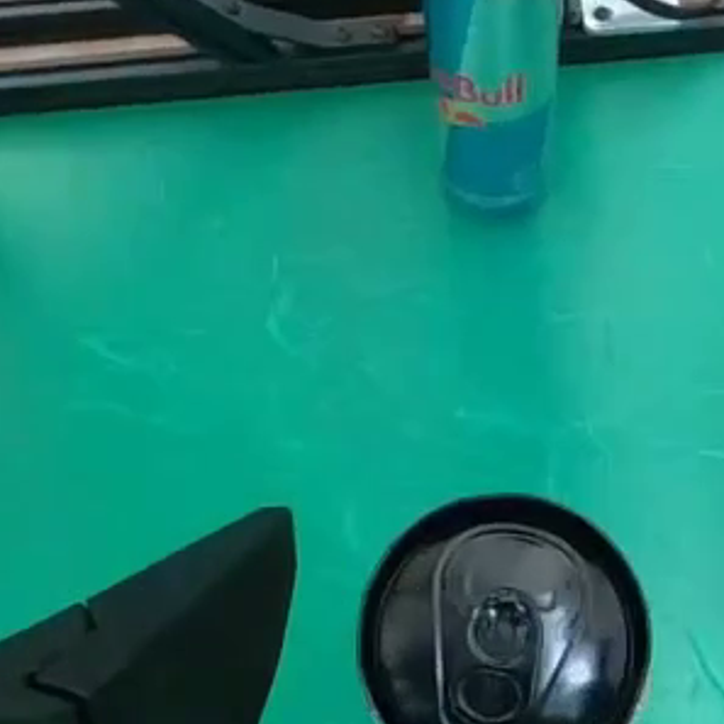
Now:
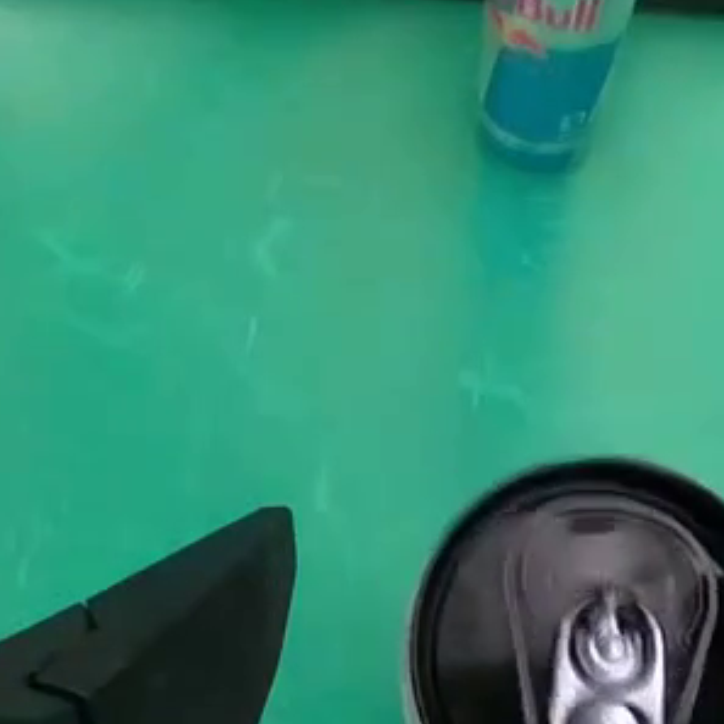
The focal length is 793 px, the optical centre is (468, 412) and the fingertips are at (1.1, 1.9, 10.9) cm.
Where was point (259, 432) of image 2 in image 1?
[290, 485]
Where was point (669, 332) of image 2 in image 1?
[636, 346]
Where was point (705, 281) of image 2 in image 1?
[662, 295]
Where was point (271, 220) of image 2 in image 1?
[278, 298]
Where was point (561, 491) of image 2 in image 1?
[471, 523]
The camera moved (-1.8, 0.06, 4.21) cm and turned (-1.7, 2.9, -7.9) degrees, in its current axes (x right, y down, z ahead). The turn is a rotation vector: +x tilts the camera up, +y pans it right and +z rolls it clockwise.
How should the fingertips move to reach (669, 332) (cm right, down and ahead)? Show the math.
In image 1: (636, 346)
Lens distortion: small
Corrected for the turn = (636, 346) rotated by (1.7, -2.9, 7.9) degrees = (604, 344)
Shift in x = 604 − 669 = -65 px
Pixels from centre = 604 − 468 = 136 px
Depth = (focal length × move right − pixels from centre × move ahead) / shift = (793 × (-1.8) − 136 × 4.21) / (-65) = (-1427.4 − 572.56) / (-65) = -1999.96 / (-65) = 30.8 cm
Right of the camera = (x − centre x) × depth / focal length = (669 − 468) × 30.8 / 793 = 7.8 cm
Down from the camera = (y − centre y) × depth / focal length = (332 − 412) × 30.8 / 793 = -3.1 cm
Offset = (right, down, depth) − fingertips = (7.8, -3.1, 30.8) − (1.1, 1.9, 10.9) = (6.7, -5.0, 19.9) cm
Between the fingers? no
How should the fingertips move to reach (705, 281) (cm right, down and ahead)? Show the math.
In image 1: (662, 295)
Lens distortion: small
Corrected for the turn = (662, 295) rotated by (1.7, -2.9, 7.9) degrees = (636, 297)
Shift in x = 636 − 705 = -69 px
Pixels from centre = 636 − 468 = 168 px
Depth = (focal length × move right − pixels from centre × move ahead) / shift = (793 × (-1.8) − 168 × 4.21) / (-69) = (-1427.4 − 707.28) / (-69) = -2134.68 / (-69) = 30.9 cm
Right of the camera = (x − centre x) × depth / focal length = (705 − 468) × 30.9 / 793 = 9.2 cm
Down from the camera = (y − centre y) × depth / focal length = (281 − 412) × 30.9 / 793 = -5.1 cm
Offset = (right, down, depth) − fingertips = (9.2, -5.1, 30.9) − (1.1, 1.9, 10.9) = (8.1, -7.0, 20.0) cm
Between the fingers? no
